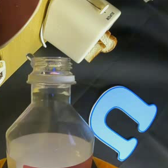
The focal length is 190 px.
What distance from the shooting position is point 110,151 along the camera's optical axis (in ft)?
2.566

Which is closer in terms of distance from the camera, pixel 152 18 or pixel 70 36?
pixel 70 36

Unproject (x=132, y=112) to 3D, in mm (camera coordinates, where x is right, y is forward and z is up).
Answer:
(236, 874, -152)

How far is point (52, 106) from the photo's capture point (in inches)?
4.48

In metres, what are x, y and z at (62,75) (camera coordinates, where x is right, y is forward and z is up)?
(-0.013, 0.115, 0.006)

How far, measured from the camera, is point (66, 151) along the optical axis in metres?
0.102

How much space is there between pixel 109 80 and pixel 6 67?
1.691 feet

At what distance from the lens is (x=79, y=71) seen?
839mm

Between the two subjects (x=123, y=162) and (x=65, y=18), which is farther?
(x=123, y=162)

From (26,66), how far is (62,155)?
2.312ft

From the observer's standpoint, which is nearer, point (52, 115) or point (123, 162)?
point (52, 115)

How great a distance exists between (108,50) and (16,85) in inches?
15.53

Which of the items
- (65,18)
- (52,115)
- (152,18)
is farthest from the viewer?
(152,18)

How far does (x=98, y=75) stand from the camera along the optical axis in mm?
867

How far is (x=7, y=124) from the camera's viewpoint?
0.665 m

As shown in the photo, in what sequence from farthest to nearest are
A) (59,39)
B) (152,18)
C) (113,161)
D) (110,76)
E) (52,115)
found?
(152,18)
(110,76)
(113,161)
(59,39)
(52,115)

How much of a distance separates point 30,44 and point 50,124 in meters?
0.486

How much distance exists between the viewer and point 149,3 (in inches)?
39.73

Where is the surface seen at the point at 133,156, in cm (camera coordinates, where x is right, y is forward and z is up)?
(24.5, 81.2, -39.1)

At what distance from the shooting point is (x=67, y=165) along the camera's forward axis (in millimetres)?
100

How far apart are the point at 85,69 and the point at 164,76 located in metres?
0.477

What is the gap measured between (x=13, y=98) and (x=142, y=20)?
90.2 centimetres

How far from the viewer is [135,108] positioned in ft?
2.900
